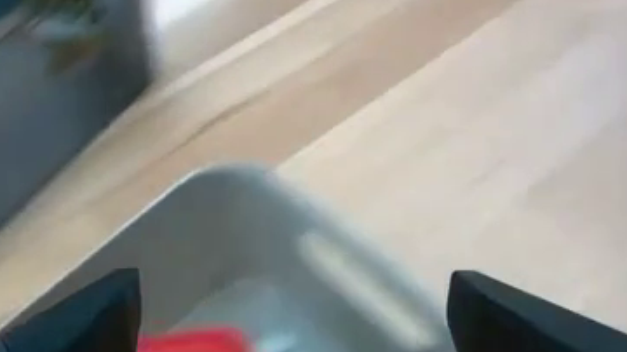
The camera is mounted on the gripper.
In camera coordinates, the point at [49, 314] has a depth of 0.078 m.
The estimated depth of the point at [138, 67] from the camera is 0.331 m.
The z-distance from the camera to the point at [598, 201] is 0.299 m.
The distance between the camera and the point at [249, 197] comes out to 0.219 m.
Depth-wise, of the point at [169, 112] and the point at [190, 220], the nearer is the point at [190, 220].
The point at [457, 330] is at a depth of 0.106 m.
